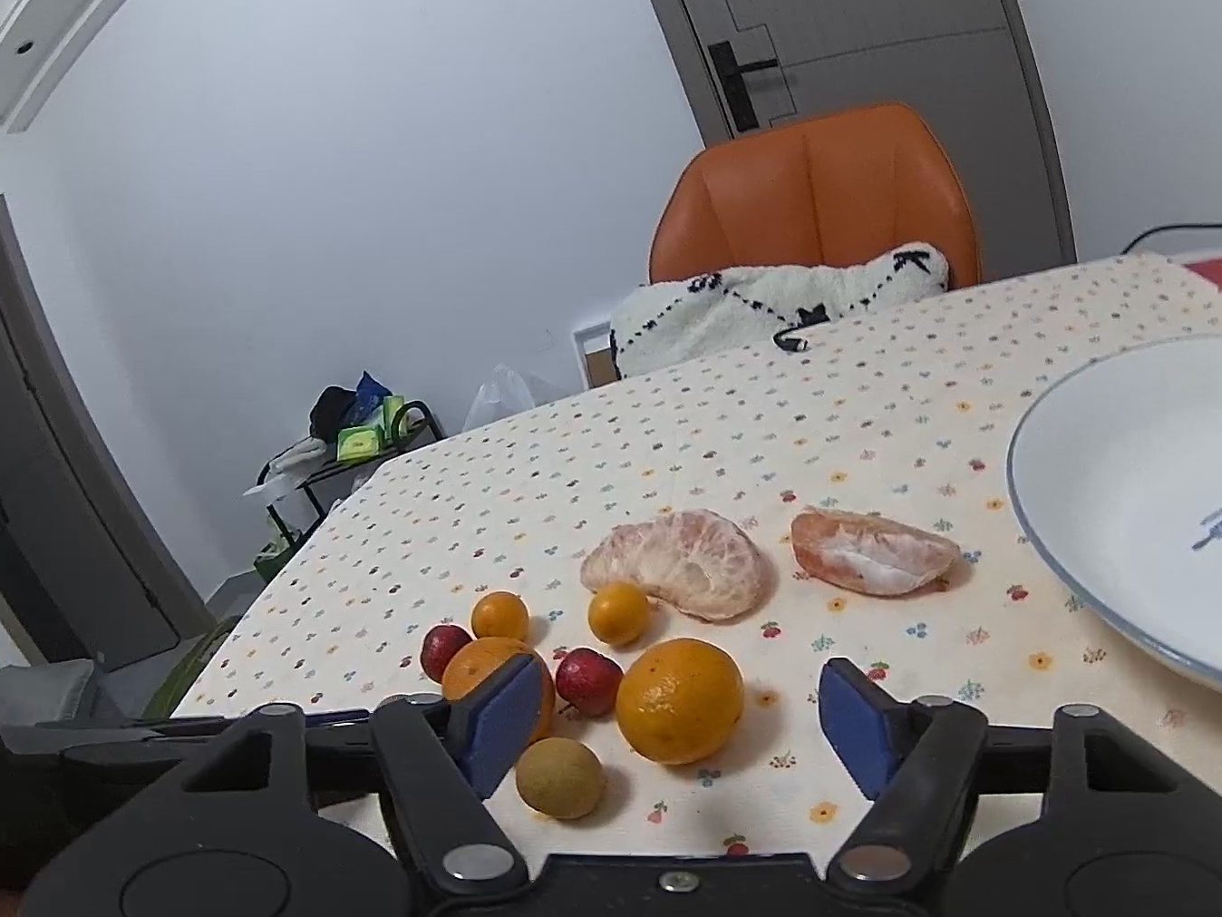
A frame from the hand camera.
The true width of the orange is 3.7 cm.
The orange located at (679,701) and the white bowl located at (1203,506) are 20.1 cm apart.
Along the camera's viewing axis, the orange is 18.8 cm out.
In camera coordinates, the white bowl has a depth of 19.6 cm.
